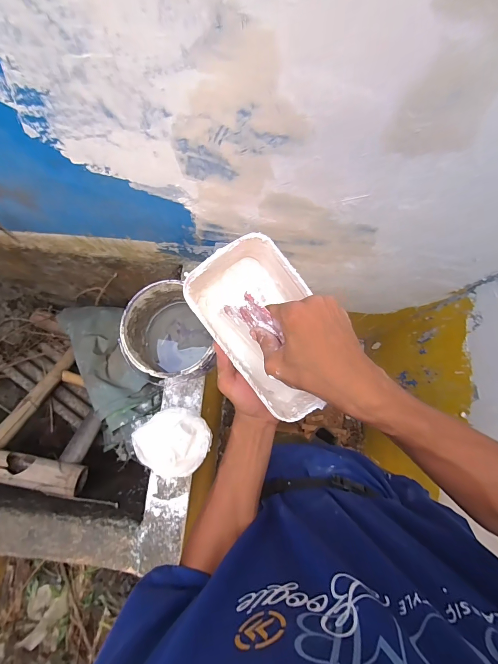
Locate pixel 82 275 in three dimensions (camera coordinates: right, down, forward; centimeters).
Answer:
(-55.4, -18.9, 107.8)

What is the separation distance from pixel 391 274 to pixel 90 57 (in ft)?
2.308

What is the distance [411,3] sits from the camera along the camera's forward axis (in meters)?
0.256

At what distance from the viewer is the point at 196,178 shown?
50.0cm

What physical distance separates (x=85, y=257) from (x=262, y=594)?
2.878 feet

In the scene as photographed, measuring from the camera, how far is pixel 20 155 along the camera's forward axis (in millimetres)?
494

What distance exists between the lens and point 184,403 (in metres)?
0.763

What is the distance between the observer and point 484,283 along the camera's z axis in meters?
0.758

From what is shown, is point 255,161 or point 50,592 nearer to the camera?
point 255,161

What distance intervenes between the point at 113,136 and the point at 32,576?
5.596 ft

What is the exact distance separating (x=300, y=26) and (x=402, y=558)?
48.5cm

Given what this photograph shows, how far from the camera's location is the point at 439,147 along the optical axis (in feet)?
1.288

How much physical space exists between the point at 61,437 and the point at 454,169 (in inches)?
68.96

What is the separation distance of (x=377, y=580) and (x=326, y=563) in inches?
2.03

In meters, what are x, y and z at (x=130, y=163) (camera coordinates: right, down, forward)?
(-0.179, -0.255, 0.487)

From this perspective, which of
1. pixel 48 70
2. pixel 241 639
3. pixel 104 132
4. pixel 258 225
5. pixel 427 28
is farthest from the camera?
pixel 258 225

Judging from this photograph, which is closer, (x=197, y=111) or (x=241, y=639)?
(x=241, y=639)

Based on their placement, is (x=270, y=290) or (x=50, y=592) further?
(x=50, y=592)

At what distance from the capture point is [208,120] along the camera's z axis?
393 millimetres

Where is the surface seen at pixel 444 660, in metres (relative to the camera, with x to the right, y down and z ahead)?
(0.119, 0.201, 0.199)

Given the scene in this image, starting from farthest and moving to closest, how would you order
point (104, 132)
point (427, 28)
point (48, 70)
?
point (104, 132)
point (48, 70)
point (427, 28)

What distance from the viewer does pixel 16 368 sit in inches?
47.41

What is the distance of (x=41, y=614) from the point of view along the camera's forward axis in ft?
4.288
